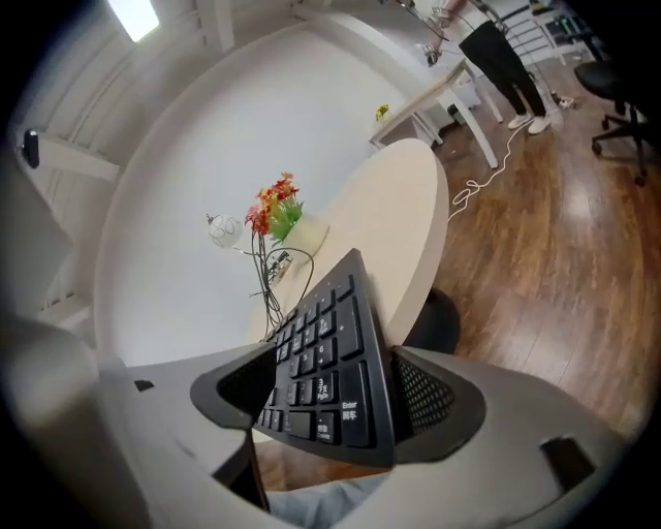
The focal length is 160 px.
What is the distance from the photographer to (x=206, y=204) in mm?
1067

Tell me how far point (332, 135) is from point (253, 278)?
162.3cm

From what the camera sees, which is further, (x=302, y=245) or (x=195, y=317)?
(x=195, y=317)

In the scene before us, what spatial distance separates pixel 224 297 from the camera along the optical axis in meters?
1.259

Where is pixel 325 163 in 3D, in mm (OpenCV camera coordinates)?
(-57, -1010, 1379)

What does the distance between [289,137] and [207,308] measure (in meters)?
1.785

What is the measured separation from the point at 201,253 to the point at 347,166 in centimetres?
162.8

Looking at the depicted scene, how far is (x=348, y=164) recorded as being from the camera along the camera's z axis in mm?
1461

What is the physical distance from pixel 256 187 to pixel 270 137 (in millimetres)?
503

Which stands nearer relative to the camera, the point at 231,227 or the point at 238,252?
the point at 231,227

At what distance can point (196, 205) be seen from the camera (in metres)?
1.036

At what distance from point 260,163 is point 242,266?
3.053ft

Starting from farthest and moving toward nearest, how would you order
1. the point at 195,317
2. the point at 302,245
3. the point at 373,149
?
the point at 373,149 > the point at 195,317 > the point at 302,245

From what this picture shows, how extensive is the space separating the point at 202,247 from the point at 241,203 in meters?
0.512

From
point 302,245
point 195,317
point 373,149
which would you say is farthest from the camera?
point 373,149

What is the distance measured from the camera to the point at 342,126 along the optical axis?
4.422 ft

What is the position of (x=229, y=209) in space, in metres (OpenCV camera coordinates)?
(-0.876, -0.487, 1.159)

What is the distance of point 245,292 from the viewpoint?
4.352 feet

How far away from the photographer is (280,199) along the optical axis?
33.5 centimetres

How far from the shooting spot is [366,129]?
144.5 centimetres

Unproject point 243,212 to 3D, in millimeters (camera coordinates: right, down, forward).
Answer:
(-766, -464, 1207)

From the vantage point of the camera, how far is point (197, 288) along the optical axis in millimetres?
1154

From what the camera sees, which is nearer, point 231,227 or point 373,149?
point 231,227
